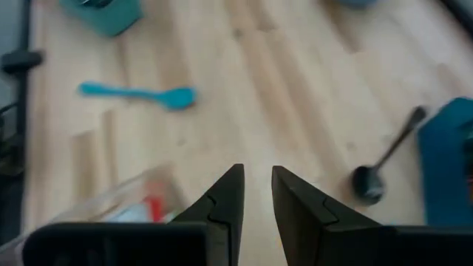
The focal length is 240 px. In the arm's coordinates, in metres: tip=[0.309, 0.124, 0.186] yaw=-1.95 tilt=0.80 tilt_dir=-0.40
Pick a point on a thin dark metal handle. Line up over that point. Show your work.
Thin dark metal handle: at (419, 113)
Spot straight below the gripper: (242, 219)
Error right in the image ≈ 0.268 m
Error up in the image ≈ 0.151 m
Image right, in the arm's axes = (cos(yaw), sin(yaw)) = (cos(-1.95), sin(-1.95)) = (-0.370, -0.929)
Image up, in the arm's axes = (-sin(yaw), cos(yaw)) = (0.929, -0.370)
Move = error right × image right + error up × image up = 0.268 × (-0.370, -0.929) + 0.151 × (0.929, -0.370) = (0.041, -0.305) m
New position = tip + move = (0.309, 0.124) + (0.041, -0.305) = (0.350, -0.181) m
Length of the move = √(0.041² + (-0.305)²) = 0.308 m
Lined up before moving (within 0.02 m)? 0.308 ≥ 0.02, so no
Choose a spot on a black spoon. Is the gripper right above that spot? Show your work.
Black spoon: at (366, 182)
Spot straight below the gripper: (242, 219)
Error right in the image ≈ 0.150 m
Error up in the image ≈ 0.040 m
Image right, in the arm's axes = (cos(yaw), sin(yaw)) = (cos(-1.95), sin(-1.95)) = (-0.370, -0.929)
Image up, in the arm's axes = (-sin(yaw), cos(yaw)) = (0.929, -0.370)
Move = error right × image right + error up × image up = 0.150 × (-0.370, -0.929) + 0.040 × (0.929, -0.370) = (-0.018, -0.154) m
New position = tip + move = (0.309, 0.124) + (-0.018, -0.154) = (0.291, -0.030) m
Length of the move = √((-0.018)² + (-0.154)²) = 0.155 m
Lined up (within 0.02 m)? 0.155 ≥ 0.02, so no
